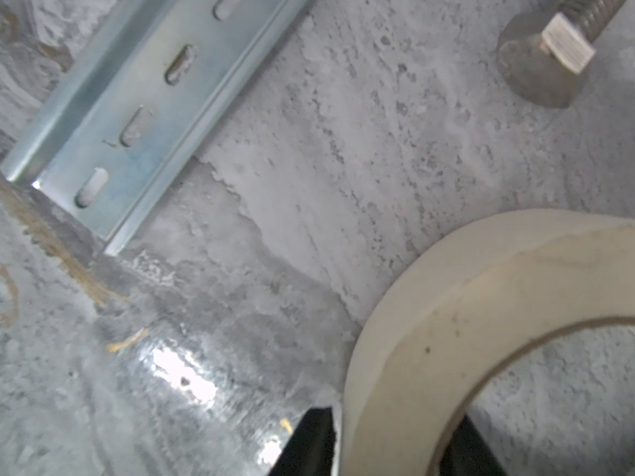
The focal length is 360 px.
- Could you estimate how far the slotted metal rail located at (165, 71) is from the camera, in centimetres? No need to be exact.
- 11 centimetres
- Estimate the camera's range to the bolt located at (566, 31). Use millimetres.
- 72 millimetres
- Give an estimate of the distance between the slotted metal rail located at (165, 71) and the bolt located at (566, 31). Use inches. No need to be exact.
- 4 inches
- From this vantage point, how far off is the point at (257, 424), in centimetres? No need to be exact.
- 11 centimetres
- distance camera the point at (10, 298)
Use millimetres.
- 119 millimetres
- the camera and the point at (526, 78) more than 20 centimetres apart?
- no
